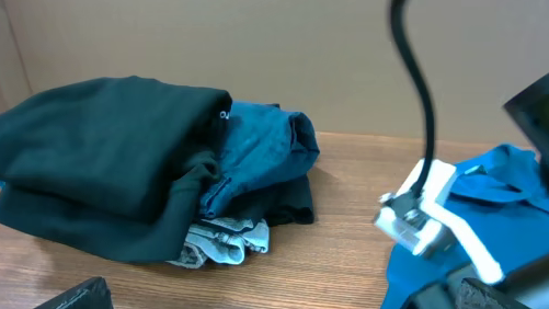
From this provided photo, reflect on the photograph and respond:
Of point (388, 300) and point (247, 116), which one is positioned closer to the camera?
point (388, 300)

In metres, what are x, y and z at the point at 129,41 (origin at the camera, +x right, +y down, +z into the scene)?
(-0.234, -0.184, 0.591)

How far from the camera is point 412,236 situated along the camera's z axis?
198 millimetres

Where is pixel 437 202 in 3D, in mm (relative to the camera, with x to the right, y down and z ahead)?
(99, 29, 210)

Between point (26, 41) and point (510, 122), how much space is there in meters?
0.814

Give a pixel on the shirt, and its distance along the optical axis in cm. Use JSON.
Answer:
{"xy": [505, 174], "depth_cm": 45.2}

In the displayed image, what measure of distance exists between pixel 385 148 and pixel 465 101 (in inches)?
5.86

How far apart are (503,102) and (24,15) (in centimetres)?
78.2

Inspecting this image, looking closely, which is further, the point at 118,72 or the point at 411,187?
the point at 118,72

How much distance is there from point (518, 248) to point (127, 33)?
61.5 centimetres

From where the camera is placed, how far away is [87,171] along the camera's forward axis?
0.297 m

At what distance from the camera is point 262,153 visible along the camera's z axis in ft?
1.190

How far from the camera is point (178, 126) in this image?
0.322 meters

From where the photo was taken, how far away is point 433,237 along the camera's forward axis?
0.630 ft

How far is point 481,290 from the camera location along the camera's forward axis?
8.1 centimetres

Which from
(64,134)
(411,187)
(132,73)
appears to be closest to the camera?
(411,187)

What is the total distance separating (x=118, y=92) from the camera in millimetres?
363

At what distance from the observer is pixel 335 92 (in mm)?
584
